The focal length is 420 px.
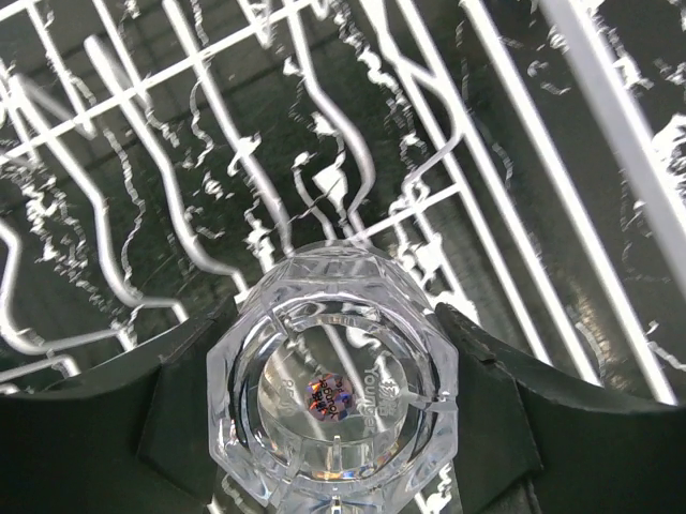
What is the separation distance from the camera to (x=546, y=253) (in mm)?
212

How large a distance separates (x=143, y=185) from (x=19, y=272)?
0.269ft

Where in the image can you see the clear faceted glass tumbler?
[334, 412]

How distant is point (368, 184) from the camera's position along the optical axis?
0.214m

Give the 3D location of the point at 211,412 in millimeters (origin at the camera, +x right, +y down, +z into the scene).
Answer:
(-36, 41, 112)

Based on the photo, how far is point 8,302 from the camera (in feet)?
0.727

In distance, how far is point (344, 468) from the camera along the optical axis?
0.366 ft

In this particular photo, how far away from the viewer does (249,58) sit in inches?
8.42

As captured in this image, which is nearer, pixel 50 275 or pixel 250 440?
pixel 250 440

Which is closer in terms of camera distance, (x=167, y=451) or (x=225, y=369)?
(x=167, y=451)

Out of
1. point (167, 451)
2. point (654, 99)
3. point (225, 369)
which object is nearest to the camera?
point (167, 451)

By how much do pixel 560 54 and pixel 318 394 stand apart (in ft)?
0.674

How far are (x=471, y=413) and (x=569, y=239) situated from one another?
14.1 centimetres

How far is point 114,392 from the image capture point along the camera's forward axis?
0.069 meters

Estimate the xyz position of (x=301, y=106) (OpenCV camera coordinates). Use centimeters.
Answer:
(-2.2, -7.9, 21.4)

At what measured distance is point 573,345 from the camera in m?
0.212

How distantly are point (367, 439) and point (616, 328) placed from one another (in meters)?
0.166

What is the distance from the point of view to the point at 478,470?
0.341ft
